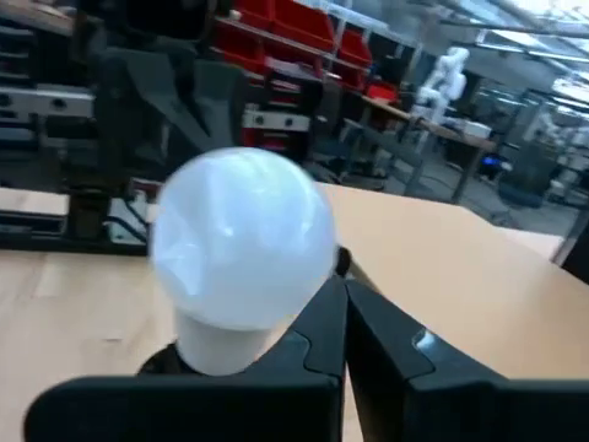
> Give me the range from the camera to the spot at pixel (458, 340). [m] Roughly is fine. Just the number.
0.60
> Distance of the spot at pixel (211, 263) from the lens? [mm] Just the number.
109
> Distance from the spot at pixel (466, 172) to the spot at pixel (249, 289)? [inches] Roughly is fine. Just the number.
144
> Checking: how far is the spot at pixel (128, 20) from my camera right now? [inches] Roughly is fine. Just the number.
9
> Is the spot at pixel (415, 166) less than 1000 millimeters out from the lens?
no
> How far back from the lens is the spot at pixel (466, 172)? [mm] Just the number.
3417
